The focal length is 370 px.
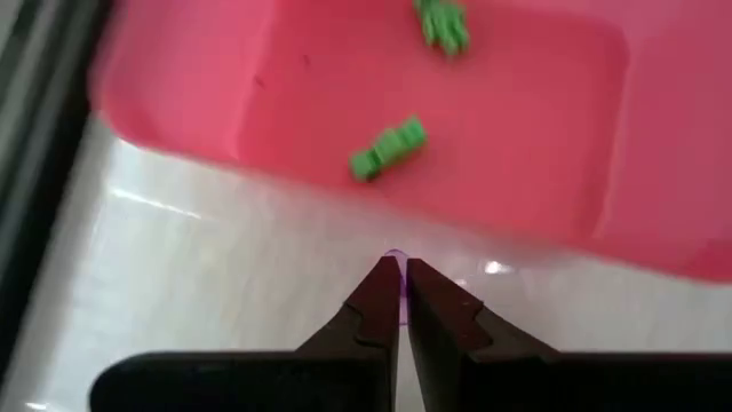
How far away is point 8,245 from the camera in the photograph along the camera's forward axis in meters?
0.154

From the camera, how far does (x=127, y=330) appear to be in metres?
0.161

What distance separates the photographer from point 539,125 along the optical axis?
6.40 inches

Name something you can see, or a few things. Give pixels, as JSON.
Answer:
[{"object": "tiny purple decoration", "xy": [403, 309]}]

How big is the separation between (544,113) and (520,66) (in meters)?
0.024

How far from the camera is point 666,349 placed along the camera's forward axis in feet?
0.487

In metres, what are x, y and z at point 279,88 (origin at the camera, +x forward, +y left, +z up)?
(0.170, 0.041, 0.055)

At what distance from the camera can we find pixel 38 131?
16.0cm

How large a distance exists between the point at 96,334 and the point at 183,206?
67mm

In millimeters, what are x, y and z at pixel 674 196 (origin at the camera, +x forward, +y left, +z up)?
(156, -130, 6)

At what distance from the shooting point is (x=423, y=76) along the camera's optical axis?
168mm

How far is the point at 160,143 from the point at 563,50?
0.551ft

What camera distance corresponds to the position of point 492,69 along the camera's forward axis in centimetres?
16.6

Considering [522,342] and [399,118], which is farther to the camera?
[399,118]

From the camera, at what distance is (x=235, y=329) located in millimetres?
158

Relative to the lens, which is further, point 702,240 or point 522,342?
point 702,240

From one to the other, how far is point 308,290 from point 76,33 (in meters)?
0.156
